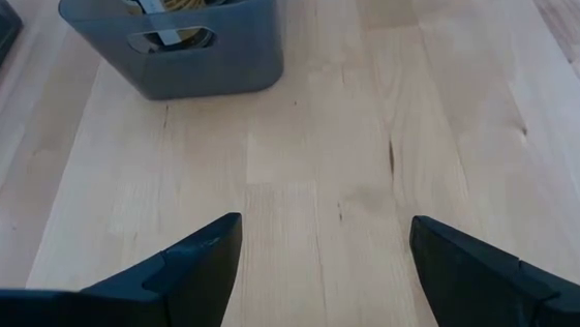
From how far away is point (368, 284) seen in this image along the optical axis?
0.182 m

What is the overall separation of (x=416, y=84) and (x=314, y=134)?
8.4 cm

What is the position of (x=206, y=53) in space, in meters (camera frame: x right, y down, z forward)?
(-0.054, -0.071, 0.219)

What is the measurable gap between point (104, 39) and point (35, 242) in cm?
14.0

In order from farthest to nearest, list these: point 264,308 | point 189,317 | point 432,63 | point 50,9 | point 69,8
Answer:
point 50,9
point 432,63
point 69,8
point 264,308
point 189,317

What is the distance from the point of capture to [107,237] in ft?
0.705

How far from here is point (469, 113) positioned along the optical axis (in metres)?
0.227

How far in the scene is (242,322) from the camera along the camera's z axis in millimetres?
180

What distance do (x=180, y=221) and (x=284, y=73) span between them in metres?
0.137

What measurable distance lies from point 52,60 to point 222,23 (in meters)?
0.214

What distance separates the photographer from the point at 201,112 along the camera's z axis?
0.257m

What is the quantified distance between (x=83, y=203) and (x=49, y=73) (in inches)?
5.91

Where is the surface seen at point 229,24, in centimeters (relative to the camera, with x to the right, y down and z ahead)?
(-3.6, -8.2, 19.9)

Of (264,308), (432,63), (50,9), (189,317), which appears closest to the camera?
(189,317)

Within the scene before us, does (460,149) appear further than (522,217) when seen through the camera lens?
Yes

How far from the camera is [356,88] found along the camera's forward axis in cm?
25.0

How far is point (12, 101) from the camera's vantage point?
0.290 meters

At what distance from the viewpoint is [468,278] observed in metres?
0.075

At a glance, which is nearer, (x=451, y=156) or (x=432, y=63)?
(x=451, y=156)

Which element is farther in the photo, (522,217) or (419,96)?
(419,96)

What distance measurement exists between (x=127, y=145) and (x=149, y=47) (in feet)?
0.253

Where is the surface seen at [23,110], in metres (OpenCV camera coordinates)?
(-0.226, -0.045, 0.283)

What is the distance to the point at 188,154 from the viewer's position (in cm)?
23.9
